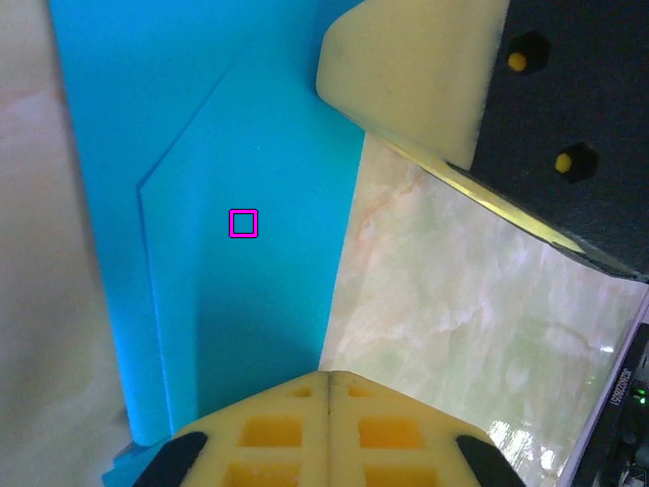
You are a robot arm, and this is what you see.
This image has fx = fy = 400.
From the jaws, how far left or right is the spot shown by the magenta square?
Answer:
1.6 centimeters left, approximately.
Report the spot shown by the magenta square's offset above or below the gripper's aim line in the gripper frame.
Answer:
3.9 centimeters up relative to the gripper axis.
